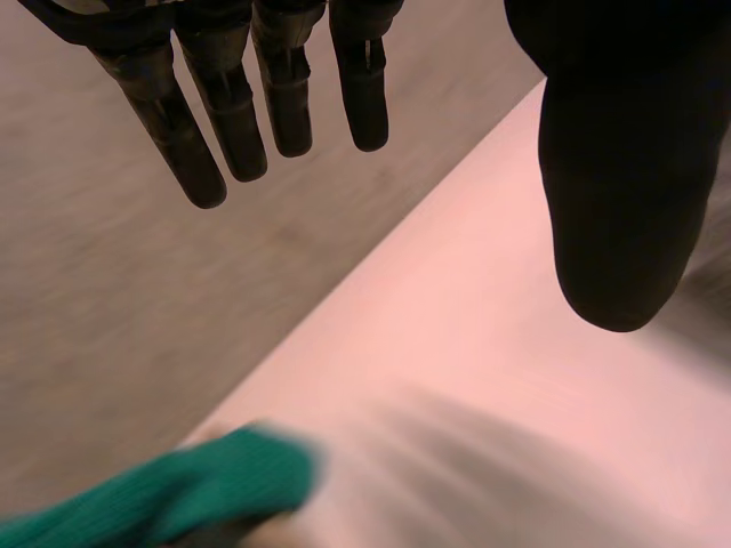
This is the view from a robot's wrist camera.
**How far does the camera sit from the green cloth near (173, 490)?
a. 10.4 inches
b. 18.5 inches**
a. 10.4 inches

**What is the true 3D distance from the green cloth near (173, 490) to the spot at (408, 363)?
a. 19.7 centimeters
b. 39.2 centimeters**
a. 19.7 centimeters

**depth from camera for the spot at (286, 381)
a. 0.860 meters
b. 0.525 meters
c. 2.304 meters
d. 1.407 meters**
b. 0.525 meters

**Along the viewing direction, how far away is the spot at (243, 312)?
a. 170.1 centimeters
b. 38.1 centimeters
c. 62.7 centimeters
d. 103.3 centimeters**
c. 62.7 centimeters

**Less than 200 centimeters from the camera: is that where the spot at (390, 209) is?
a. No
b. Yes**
b. Yes

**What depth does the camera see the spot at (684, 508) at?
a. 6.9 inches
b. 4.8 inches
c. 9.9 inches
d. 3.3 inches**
a. 6.9 inches

